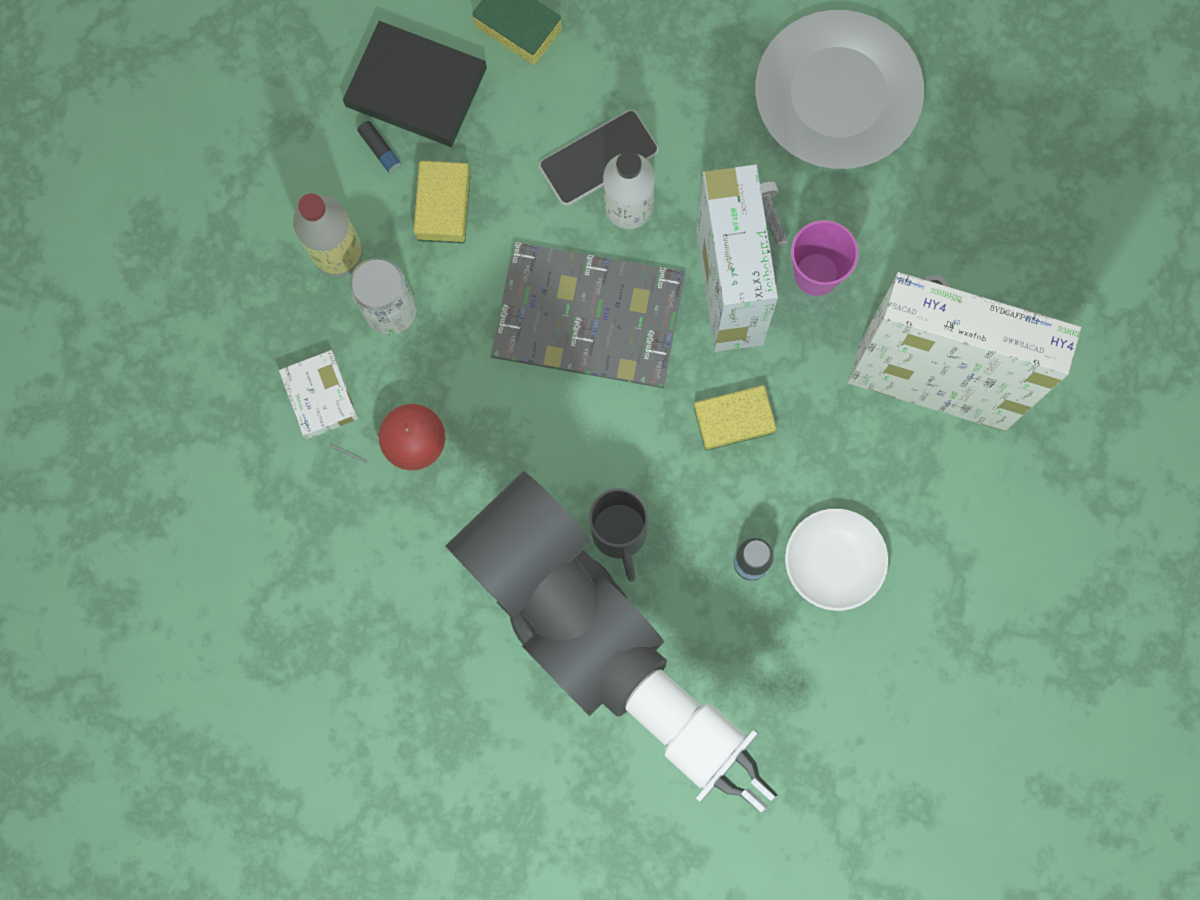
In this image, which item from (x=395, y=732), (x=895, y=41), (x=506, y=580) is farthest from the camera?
(x=895, y=41)

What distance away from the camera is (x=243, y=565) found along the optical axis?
208.5 centimetres

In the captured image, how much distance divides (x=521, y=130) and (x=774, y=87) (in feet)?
1.075

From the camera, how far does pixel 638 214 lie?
2.104 m

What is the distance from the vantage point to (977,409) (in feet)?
6.691

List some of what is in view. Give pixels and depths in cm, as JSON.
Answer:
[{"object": "box", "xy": [318, 394], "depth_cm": 209.6}, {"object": "sponge", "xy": [519, 25], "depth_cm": 216.8}]

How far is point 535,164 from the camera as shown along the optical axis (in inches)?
85.53

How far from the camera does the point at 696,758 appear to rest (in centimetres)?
172.2

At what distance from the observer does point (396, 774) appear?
2036 millimetres

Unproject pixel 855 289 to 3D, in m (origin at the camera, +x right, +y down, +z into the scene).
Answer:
(0.320, -0.201, 2.135)

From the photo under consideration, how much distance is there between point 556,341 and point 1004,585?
0.623 meters

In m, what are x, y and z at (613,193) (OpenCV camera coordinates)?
(0.016, -0.308, 2.047)

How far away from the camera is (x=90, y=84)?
7.230 feet

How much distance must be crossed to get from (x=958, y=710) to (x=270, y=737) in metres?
0.825

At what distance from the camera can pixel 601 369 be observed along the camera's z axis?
83.14 inches

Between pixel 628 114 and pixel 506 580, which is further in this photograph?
pixel 628 114

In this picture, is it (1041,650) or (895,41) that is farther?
(895,41)

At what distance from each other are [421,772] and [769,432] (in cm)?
58.7
